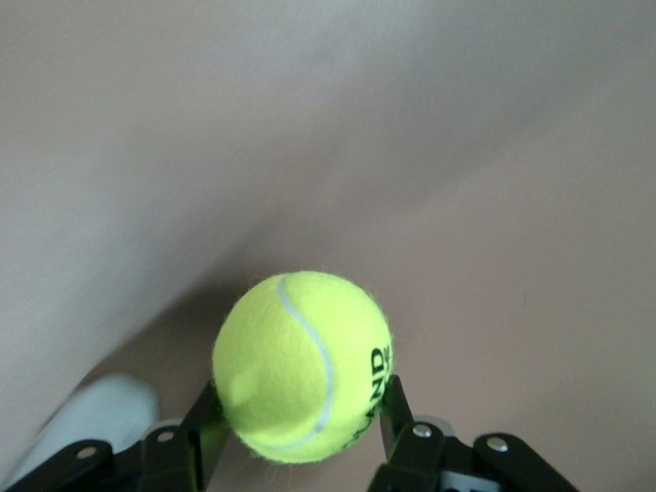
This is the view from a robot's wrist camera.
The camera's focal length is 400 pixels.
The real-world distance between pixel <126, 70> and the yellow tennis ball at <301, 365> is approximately 20.3 centimeters.
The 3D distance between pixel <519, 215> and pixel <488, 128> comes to 7.2 centimeters.
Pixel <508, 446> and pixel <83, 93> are 26.8 centimeters apart.
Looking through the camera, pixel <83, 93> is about 22.9 centimeters away.
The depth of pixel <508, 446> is 10.2 centimeters.
